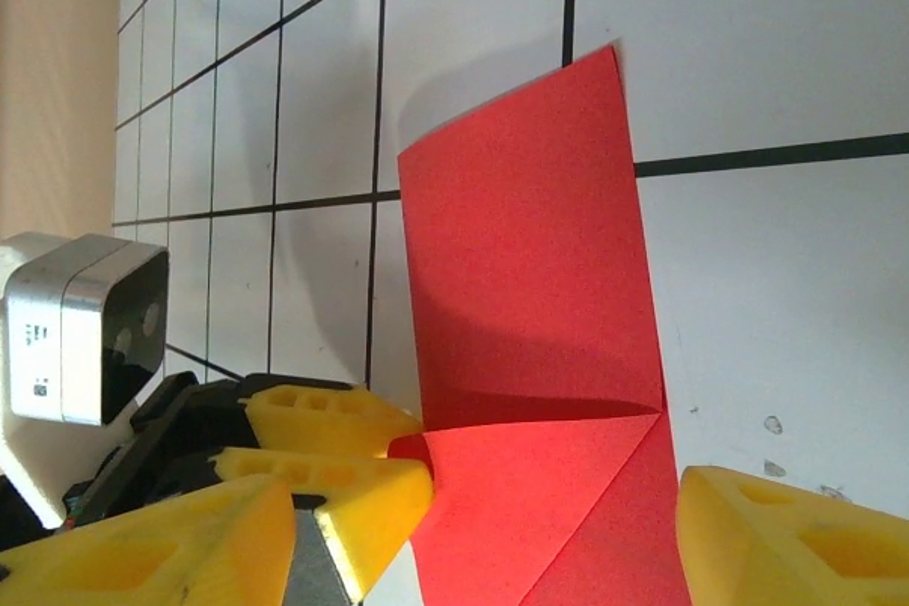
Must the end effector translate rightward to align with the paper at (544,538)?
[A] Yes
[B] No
[A]
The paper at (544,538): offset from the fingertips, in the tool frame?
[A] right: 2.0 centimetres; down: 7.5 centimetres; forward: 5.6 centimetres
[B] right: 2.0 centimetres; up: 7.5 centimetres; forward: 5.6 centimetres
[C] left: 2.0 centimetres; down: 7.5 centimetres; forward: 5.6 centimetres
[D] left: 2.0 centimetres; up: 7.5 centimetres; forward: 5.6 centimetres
[A]
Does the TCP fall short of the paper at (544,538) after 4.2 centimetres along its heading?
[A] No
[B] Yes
[B]
